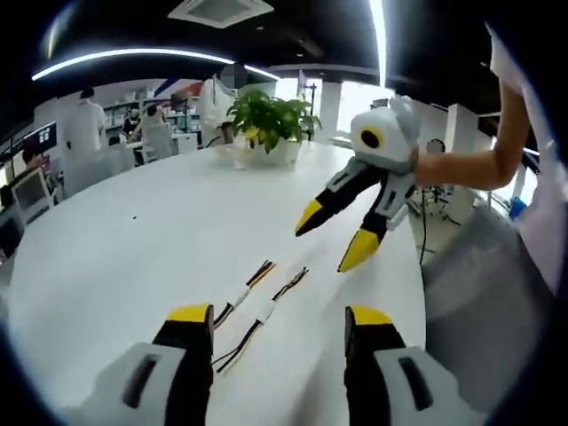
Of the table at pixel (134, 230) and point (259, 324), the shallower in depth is point (259, 324).
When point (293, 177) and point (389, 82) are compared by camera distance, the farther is point (389, 82).
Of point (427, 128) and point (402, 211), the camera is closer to point (402, 211).
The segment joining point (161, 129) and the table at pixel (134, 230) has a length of 2.379 m.
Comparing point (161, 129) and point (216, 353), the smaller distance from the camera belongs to point (216, 353).
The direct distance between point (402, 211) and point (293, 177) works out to 0.508 m.
